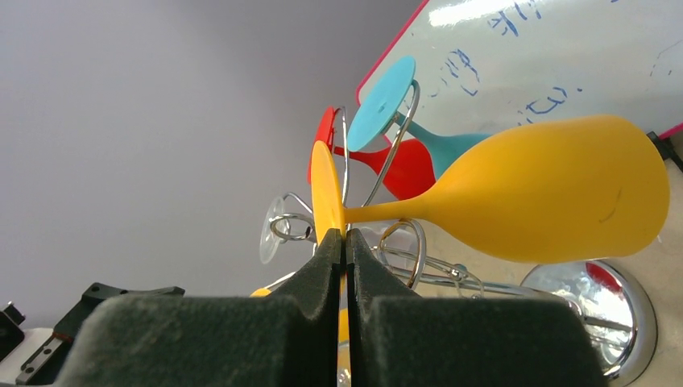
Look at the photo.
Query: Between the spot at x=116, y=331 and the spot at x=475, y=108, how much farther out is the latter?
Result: about 425 mm
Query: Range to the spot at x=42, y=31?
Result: about 532 mm
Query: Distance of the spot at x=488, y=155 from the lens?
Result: about 171 mm
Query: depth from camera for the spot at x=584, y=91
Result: about 379 mm
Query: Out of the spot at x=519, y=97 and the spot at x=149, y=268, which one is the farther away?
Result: the spot at x=149, y=268
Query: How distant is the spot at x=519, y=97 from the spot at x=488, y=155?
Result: about 303 mm
